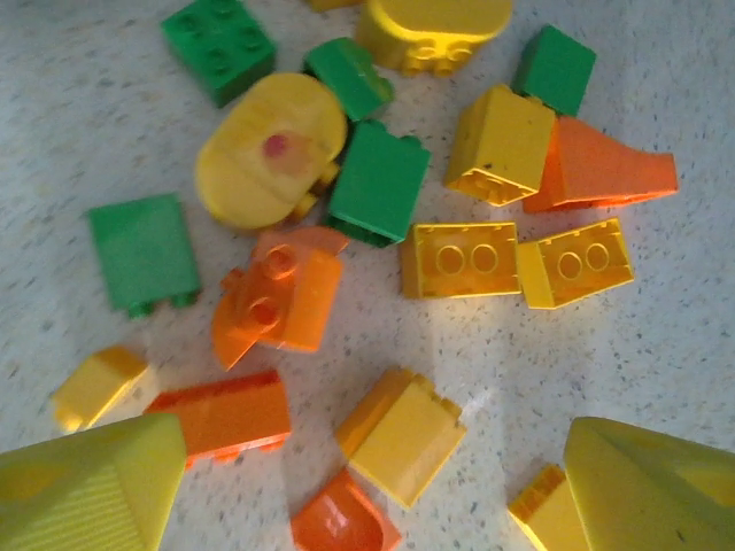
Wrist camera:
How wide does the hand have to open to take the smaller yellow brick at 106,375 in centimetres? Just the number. 1.6
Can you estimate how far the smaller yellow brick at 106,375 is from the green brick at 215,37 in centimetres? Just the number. 13.0
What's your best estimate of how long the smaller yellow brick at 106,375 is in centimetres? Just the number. 3.3
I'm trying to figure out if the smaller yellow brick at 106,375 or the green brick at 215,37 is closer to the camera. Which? smaller yellow brick
